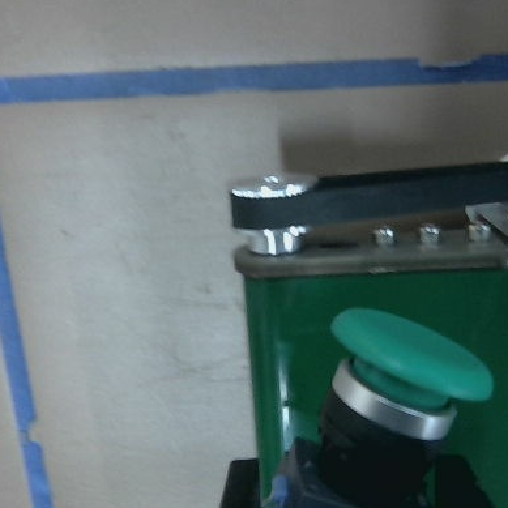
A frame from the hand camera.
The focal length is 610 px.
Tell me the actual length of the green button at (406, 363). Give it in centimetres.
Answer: 3.9cm
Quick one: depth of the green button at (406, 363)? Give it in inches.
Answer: 5.3in
